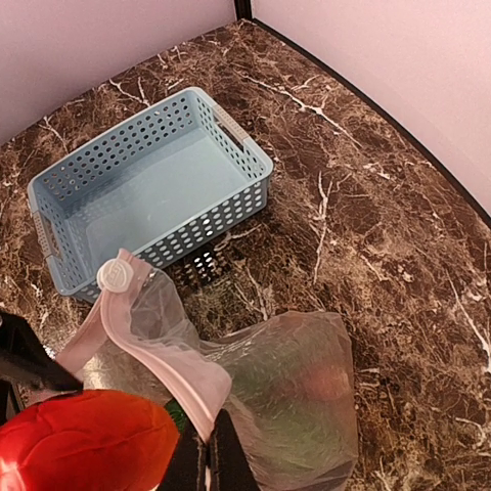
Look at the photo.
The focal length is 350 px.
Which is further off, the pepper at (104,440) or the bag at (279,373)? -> The bag
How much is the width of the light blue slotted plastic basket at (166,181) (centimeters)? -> 29.4 cm
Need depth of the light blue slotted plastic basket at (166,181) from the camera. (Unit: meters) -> 0.518 m
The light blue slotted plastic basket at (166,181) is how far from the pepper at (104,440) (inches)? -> 17.8 in
